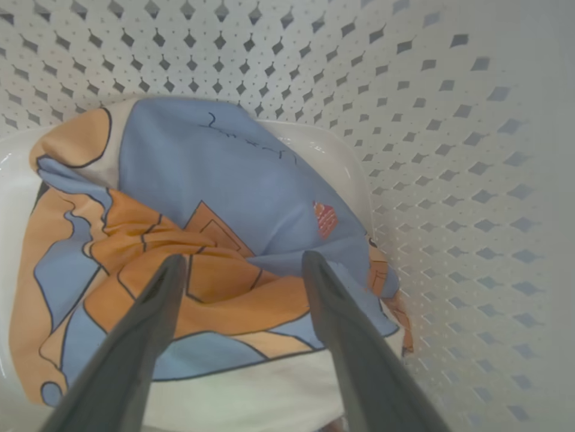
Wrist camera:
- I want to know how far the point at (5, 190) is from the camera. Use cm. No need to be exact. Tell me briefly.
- Depth: 16 cm.
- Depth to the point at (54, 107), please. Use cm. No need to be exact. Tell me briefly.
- Roughly 13 cm from the viewpoint.
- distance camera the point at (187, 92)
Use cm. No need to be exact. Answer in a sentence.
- I'd say 14 cm.
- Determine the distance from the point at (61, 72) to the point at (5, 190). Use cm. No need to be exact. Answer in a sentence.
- My estimate is 10 cm.
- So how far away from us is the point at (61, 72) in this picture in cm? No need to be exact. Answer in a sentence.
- It's about 11 cm away.
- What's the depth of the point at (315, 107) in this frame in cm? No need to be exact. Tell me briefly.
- About 16 cm from the camera.
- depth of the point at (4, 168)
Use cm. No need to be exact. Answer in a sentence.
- It's 15 cm away.
